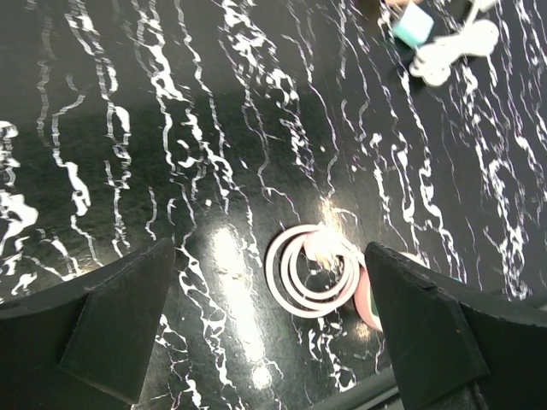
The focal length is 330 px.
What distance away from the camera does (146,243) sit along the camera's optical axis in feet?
1.10

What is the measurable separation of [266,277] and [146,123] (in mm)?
208

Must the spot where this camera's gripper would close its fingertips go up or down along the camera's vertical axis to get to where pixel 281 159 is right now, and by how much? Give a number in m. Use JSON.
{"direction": "up", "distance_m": 0.077}

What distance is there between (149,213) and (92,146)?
0.09 m

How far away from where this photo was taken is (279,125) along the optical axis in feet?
1.29

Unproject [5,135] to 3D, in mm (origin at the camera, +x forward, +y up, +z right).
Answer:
(302, 67, -247)

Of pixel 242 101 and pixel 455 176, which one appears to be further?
pixel 455 176

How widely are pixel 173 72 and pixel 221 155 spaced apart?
10.2 cm

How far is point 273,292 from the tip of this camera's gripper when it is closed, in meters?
0.23

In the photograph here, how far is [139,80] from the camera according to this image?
1.131 ft

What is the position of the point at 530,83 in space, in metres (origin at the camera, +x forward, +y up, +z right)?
(0.551, 0.209, 0.427)

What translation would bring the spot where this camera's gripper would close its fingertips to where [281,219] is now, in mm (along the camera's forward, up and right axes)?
(236, 6, 10)

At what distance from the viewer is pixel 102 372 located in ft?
0.29

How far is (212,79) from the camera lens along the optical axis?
14.59 inches

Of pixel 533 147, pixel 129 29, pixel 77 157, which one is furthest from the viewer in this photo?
pixel 533 147

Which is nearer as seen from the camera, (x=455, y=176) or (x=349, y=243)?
(x=349, y=243)

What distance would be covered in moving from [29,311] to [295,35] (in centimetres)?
42.2

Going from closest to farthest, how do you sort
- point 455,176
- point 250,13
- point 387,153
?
1. point 250,13
2. point 387,153
3. point 455,176

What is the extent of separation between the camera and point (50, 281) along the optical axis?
12.01 inches

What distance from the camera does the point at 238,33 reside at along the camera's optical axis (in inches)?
15.16

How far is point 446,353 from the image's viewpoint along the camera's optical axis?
0.275 feet

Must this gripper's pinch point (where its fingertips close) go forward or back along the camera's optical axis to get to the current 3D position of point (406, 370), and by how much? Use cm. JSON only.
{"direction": "back", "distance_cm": 4.2}

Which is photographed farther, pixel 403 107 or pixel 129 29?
pixel 403 107

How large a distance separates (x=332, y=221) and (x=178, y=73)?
244 mm

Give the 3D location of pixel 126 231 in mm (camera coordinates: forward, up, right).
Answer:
(330, -24, -148)

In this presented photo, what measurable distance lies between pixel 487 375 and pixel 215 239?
31.0 centimetres

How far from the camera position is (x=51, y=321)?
6.7 centimetres
